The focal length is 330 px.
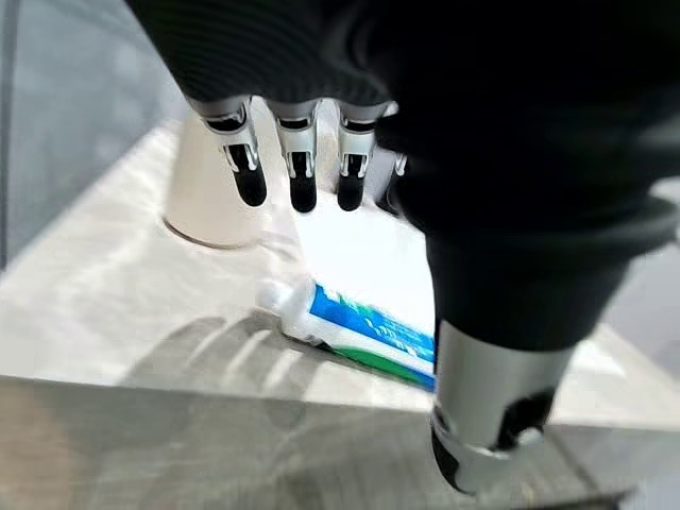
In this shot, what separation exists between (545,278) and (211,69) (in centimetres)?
8.7

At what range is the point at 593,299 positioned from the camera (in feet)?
0.231

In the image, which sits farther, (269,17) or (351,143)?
(351,143)

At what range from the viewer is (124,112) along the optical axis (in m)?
0.501

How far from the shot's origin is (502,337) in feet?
0.263

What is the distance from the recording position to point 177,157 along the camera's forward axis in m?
0.264

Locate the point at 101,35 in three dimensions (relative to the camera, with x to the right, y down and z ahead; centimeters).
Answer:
(-32.9, -32.3, 44.9)

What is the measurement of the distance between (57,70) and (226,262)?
45.0 cm

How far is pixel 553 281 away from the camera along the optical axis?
0.065 metres

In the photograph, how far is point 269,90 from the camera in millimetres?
82

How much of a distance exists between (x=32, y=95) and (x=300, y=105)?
583mm

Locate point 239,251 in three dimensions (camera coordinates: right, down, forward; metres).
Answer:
(-0.090, -0.019, 0.284)

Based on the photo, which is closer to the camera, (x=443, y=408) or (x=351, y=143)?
(x=443, y=408)

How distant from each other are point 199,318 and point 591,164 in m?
0.202

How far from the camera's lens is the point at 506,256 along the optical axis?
0.060 metres

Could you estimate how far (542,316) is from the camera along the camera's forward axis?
2.81 inches

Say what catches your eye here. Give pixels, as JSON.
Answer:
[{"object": "tube", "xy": [361, 324]}, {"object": "cup", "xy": [211, 185]}]

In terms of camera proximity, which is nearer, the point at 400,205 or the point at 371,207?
the point at 400,205
